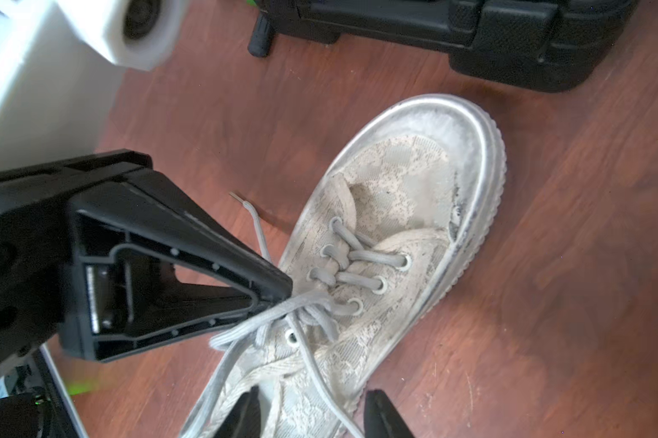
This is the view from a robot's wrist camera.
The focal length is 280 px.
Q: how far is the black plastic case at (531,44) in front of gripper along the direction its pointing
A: Roughly 94 millimeters.
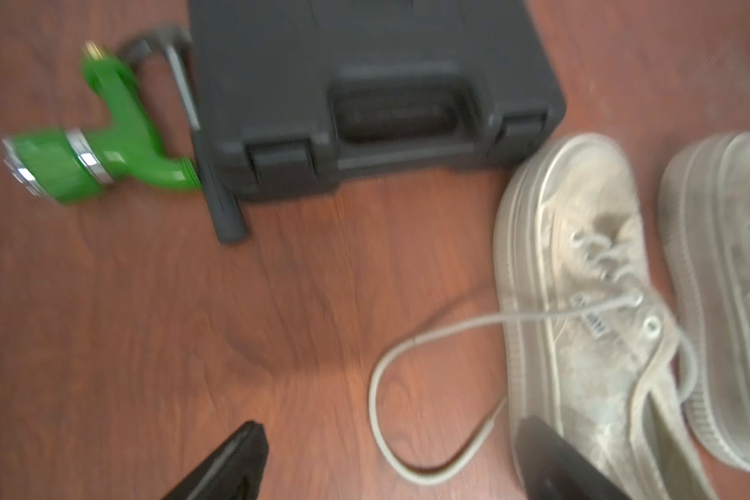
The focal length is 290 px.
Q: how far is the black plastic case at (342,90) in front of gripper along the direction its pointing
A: Roughly 140 millimeters.
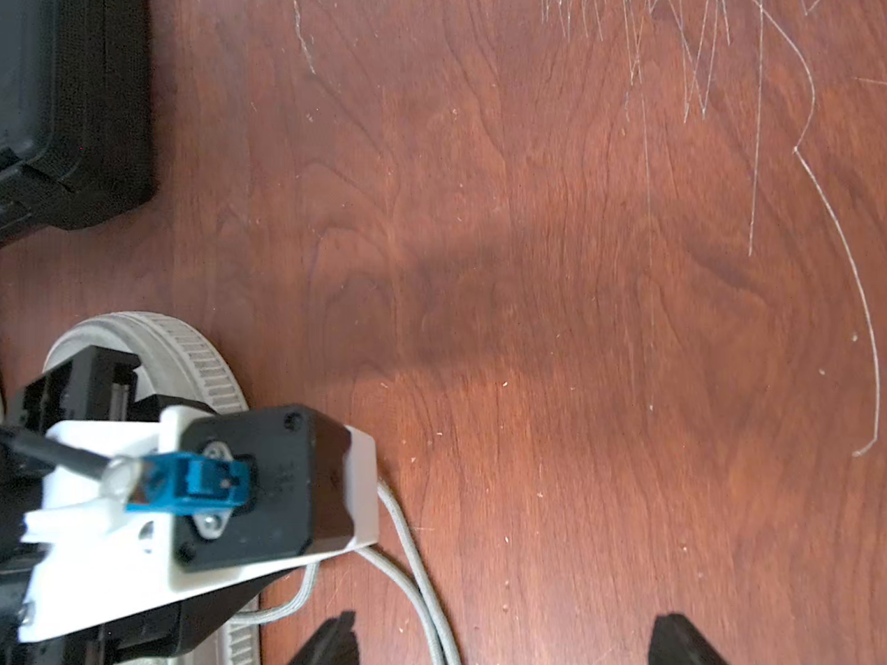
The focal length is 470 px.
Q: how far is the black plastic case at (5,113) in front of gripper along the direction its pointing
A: Roughly 206 millimeters.
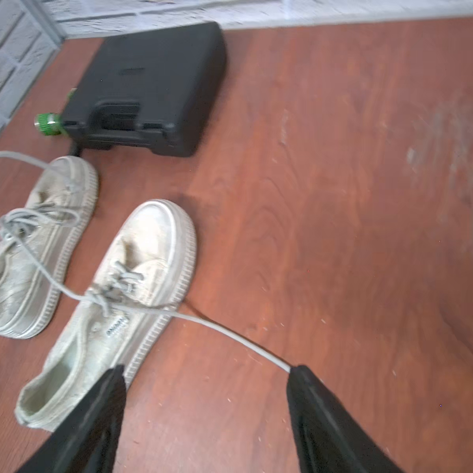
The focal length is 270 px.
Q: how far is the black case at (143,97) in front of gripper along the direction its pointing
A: Roughly 330 millimeters.
